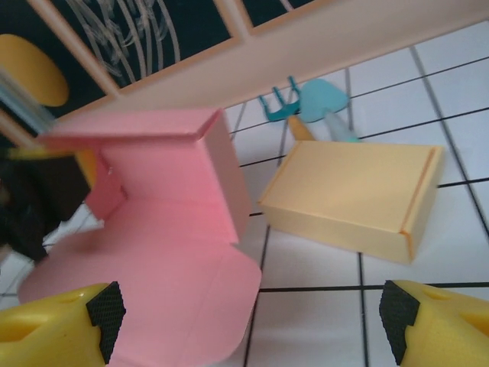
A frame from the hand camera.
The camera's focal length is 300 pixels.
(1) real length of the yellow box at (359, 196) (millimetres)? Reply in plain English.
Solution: End to end, the yellow box at (359, 196) spans about 154 mm.
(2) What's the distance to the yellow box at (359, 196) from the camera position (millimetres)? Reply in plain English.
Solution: From the viewpoint of this photo, the yellow box at (359, 196) is 270 mm away.
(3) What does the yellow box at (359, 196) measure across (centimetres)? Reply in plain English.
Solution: The span of the yellow box at (359, 196) from edge to edge is 11 cm.
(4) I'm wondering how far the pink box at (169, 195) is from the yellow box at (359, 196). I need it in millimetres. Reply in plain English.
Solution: The vector from the yellow box at (359, 196) to the pink box at (169, 195) has a length of 178 mm.
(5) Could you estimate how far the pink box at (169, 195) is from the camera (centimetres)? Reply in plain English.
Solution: Relative to the camera, the pink box at (169, 195) sits at a depth of 29 cm.
